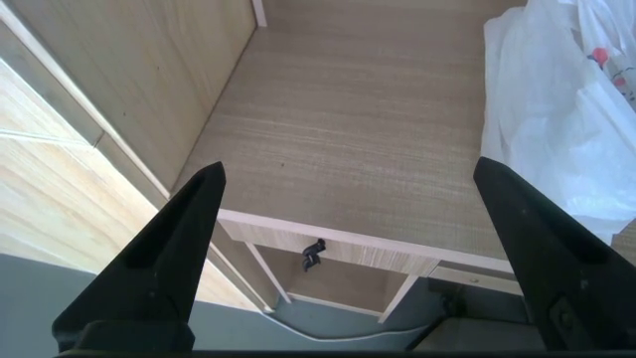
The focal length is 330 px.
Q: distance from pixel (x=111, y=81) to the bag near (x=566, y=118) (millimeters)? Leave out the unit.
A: 372
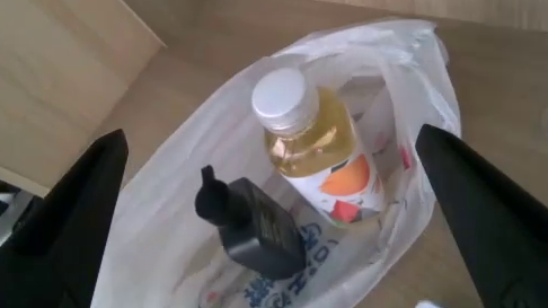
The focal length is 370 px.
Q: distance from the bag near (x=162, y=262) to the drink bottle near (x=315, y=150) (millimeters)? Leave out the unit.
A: 222
